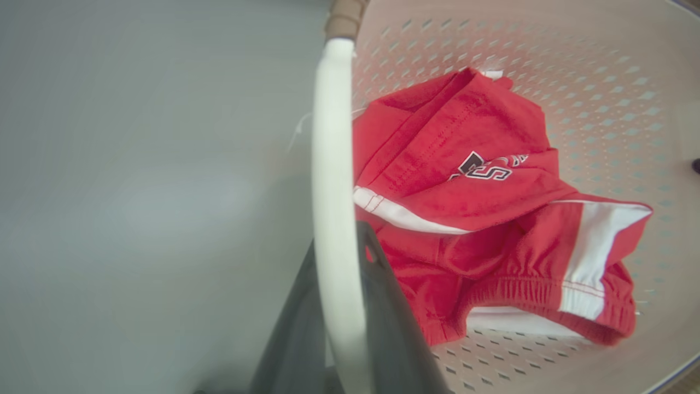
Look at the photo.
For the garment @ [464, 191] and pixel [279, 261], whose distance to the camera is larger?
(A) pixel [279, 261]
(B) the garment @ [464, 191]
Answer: A
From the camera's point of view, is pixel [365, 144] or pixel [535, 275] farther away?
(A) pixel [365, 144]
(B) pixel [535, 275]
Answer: A
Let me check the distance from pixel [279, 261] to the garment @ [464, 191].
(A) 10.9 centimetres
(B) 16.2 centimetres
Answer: B
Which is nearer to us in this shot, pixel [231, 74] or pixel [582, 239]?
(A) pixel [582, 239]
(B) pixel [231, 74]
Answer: A
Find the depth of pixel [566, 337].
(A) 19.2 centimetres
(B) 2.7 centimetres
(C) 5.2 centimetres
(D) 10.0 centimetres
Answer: A
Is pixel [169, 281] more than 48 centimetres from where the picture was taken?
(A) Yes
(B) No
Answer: B
